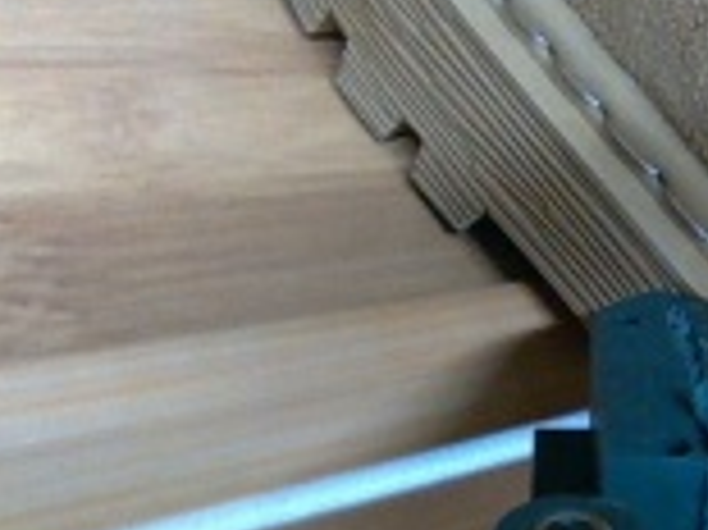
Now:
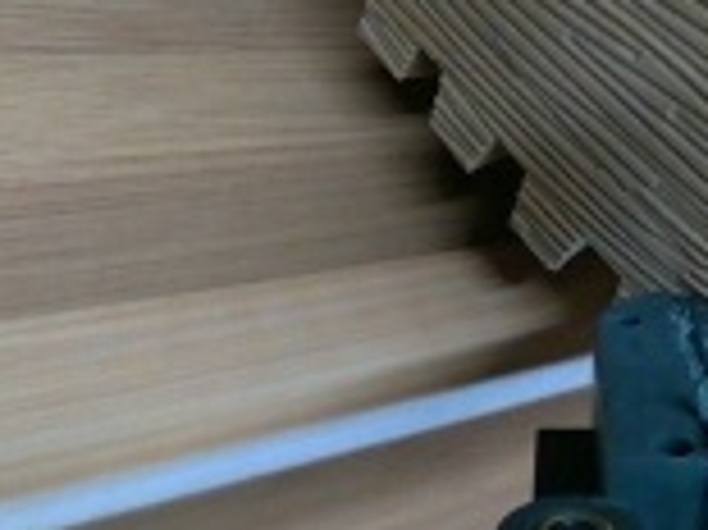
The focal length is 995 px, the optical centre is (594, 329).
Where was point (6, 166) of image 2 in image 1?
[217, 182]
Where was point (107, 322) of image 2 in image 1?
[318, 330]
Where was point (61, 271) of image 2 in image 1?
[274, 282]
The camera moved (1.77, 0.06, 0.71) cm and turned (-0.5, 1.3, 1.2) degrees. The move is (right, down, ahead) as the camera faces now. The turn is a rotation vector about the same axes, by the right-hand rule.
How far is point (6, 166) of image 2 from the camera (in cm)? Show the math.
Match in image 1: (217, 182)
Lens distortion: small
With the camera's turn undone = (217, 182) rotated by (0.5, -1.3, -1.2) degrees = (187, 180)
Parallax in x = 187 - 6 = 181 px
Pixels from centre = 187 - 594 = -407 px
Depth = (focal length * move right - pixels from centre * move ahead) / parallax = (995 * 1.77 - (-407) * 0.71) / 181 = (1761.15 - (-288.97)) / 181 = 2050.12 / 181 = 11.3 cm
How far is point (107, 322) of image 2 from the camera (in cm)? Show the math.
Match in image 1: (318, 330)
Lens distortion: small
With the camera's turn undone = (318, 330) rotated by (0.5, -1.3, -1.2) degrees = (294, 327)
Parallax in x = 294 - 107 = 187 px
Pixels from centre = 294 - 594 = -300 px
Depth = (focal length * move right - pixels from centre * move ahead) / parallax = (995 * 1.77 - (-300) * 0.71) / 187 = (1761.15 - (-213)) / 187 = 1974.15 / 187 = 10.6 cm
